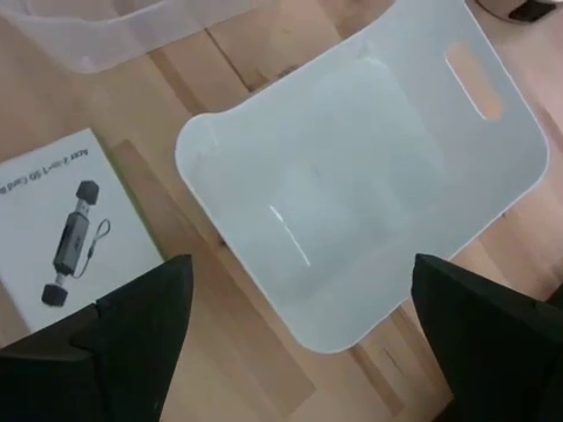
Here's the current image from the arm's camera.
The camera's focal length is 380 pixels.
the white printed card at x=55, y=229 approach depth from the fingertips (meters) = 0.110
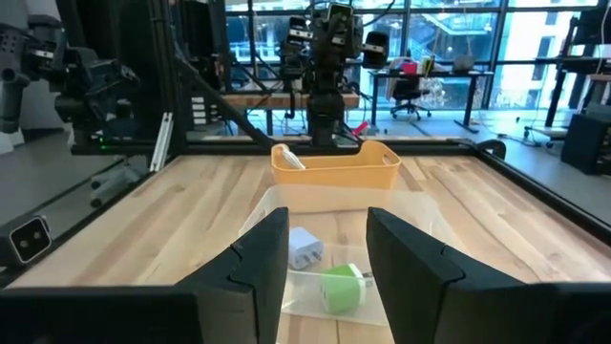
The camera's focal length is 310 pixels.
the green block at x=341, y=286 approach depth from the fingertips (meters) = 0.138
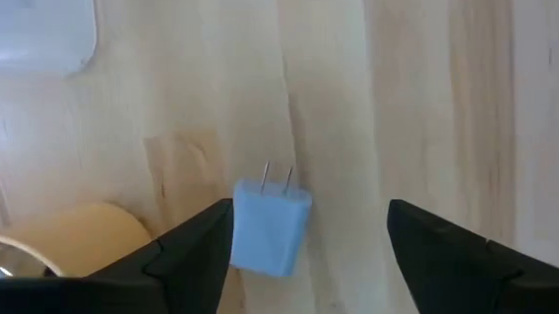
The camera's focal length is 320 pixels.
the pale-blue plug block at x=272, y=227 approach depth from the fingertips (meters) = 0.050
